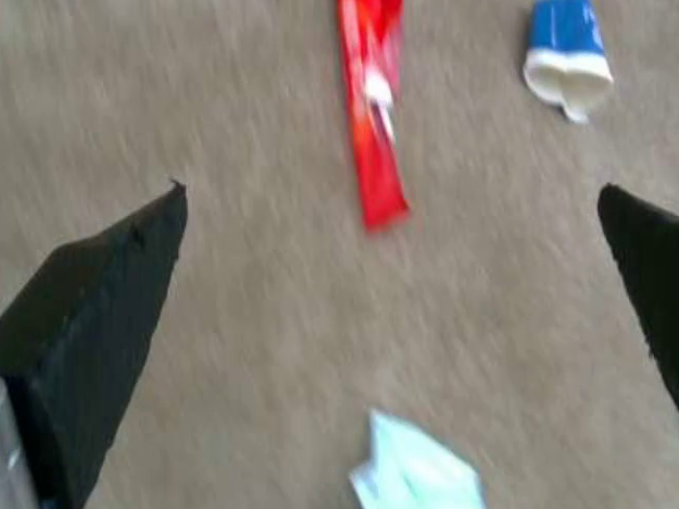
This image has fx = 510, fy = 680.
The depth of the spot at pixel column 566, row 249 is 49.9 centimetres.
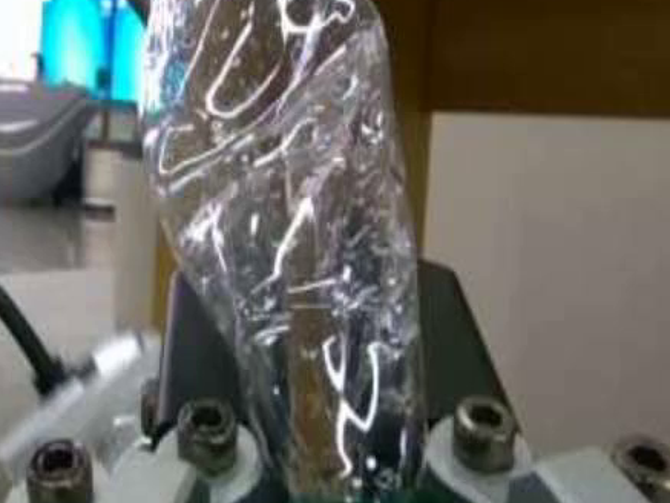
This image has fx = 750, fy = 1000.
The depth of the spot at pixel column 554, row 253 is 98.2 centimetres.
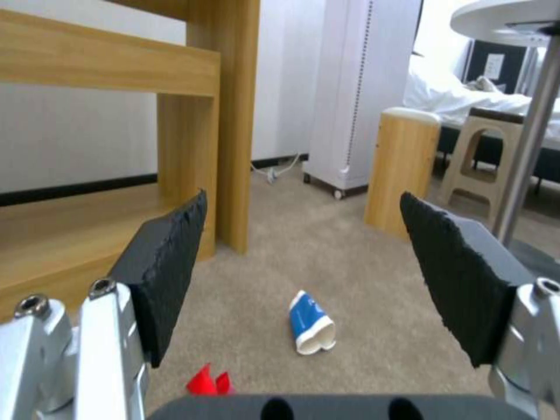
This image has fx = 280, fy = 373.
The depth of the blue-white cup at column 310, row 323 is 64.0 centimetres.
